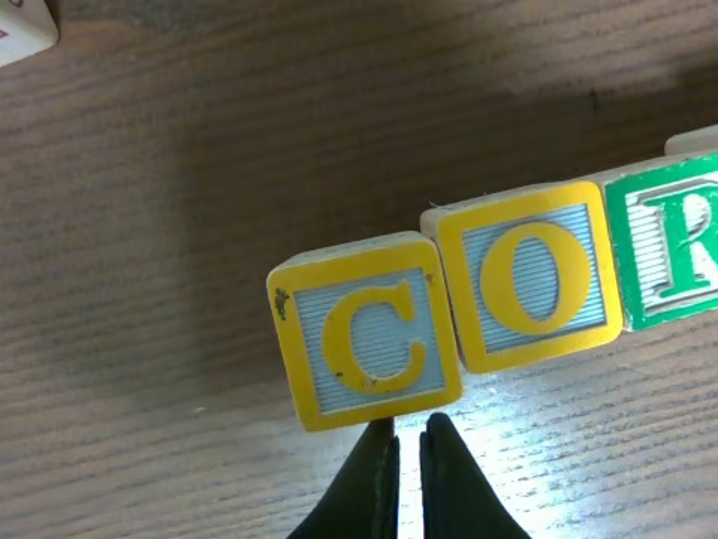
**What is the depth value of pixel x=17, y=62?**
~110 mm

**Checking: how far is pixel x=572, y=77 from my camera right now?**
~107 mm

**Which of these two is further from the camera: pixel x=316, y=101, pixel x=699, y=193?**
pixel x=316, y=101

